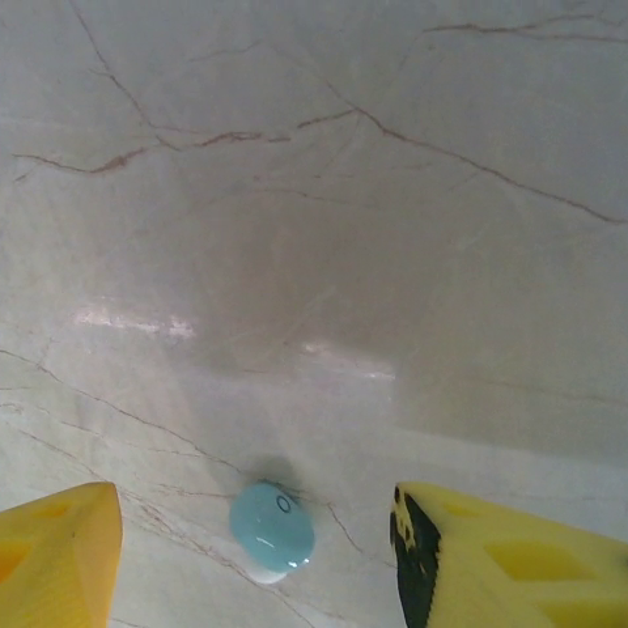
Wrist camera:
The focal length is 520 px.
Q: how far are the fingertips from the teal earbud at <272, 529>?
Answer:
0.028 m.
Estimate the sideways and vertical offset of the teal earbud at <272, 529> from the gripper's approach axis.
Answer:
Right: 0.004 m and down: 0.022 m.
